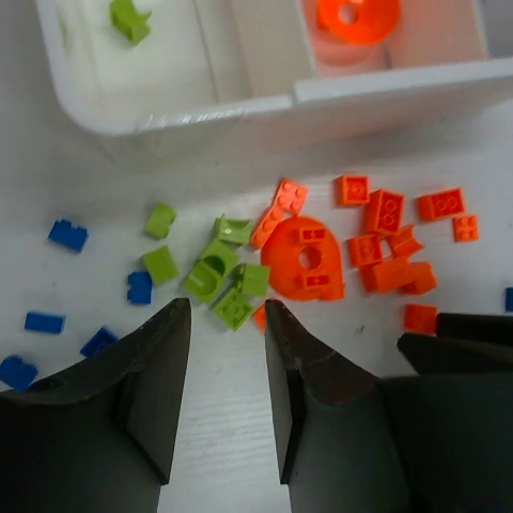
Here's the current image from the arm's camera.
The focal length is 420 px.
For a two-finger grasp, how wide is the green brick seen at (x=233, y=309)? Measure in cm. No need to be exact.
approx. 2 cm
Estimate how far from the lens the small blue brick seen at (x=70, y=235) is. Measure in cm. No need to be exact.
approx. 20 cm
